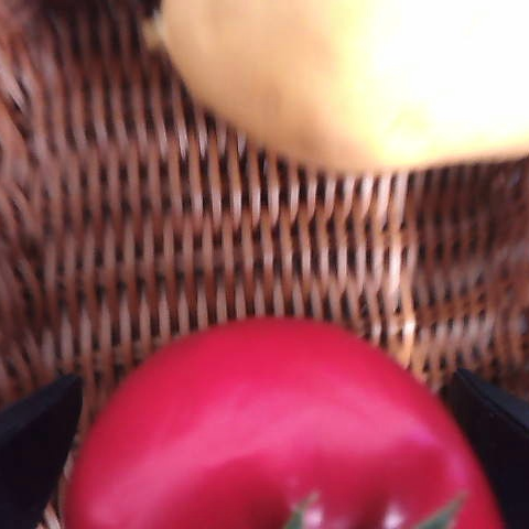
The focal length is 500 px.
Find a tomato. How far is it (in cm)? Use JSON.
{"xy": [254, 418], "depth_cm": 8.0}
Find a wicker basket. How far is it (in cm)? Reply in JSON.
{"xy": [95, 220], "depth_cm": 13.8}
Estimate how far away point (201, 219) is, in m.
0.141
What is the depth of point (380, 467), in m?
0.080
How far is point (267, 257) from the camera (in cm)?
14.3
